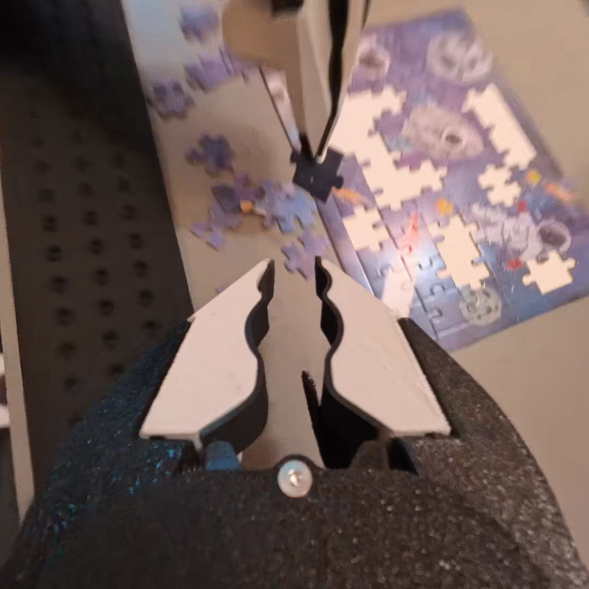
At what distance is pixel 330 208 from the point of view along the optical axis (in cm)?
23.3

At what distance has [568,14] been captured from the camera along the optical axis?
291 millimetres

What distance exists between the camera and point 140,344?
0.606 feet

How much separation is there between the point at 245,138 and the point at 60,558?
26.2 centimetres

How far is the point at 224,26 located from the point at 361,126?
0.141 meters

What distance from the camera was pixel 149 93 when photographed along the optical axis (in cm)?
25.0

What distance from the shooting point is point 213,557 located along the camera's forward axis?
0.043m

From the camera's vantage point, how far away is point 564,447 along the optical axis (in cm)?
20.2

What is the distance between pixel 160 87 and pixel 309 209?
0.168 metres

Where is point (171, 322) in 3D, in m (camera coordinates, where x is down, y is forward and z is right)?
(0.018, 0.192, -0.079)

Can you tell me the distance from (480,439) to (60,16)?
0.381 meters

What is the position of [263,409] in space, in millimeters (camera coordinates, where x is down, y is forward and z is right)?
(29, 75, -8)

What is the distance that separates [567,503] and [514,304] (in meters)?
0.135

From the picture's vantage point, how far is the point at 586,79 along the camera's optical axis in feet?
0.897

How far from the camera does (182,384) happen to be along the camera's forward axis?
0.074m

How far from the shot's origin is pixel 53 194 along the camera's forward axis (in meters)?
0.199

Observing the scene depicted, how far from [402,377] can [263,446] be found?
0.152 m

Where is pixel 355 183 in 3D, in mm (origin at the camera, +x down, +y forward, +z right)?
(-92, 239, 51)
